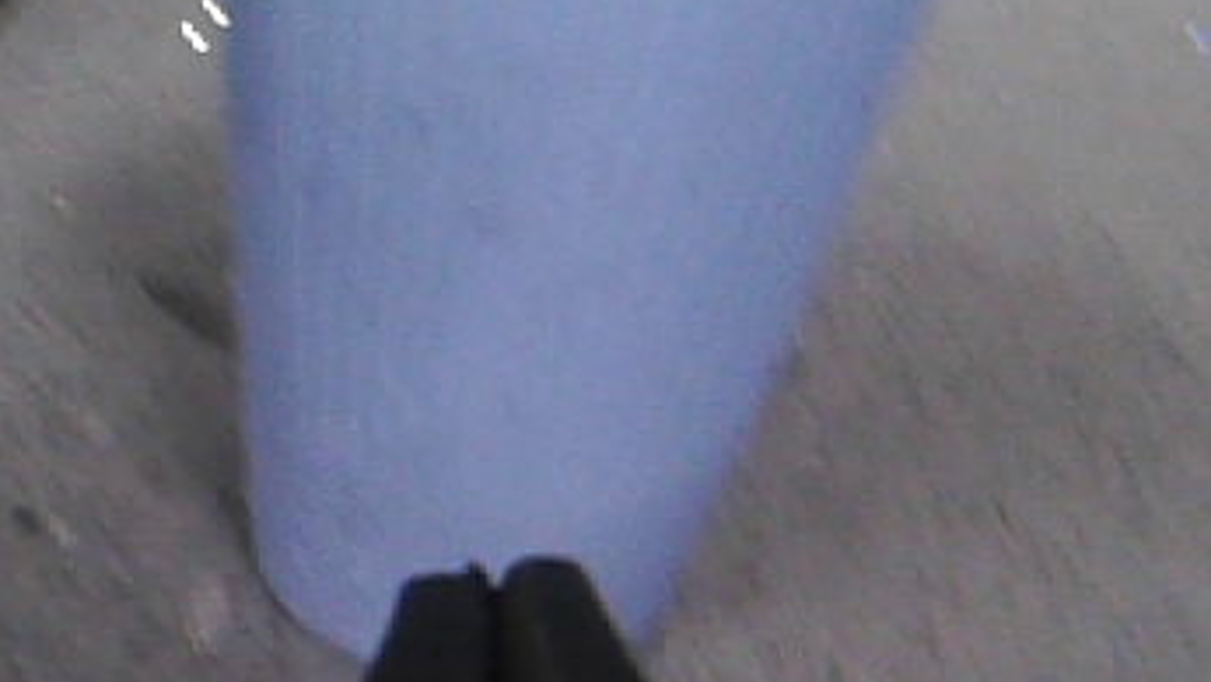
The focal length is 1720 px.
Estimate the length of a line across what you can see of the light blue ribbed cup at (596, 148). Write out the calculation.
Actual size ≈ 7.2 cm
Endpoints: (233, 167), (869, 134)
Size in pixels = √((869 − 233)² + (167 − 134)²) = 637 px
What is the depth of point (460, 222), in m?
0.173
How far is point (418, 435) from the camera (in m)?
0.189
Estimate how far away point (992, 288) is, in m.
0.329
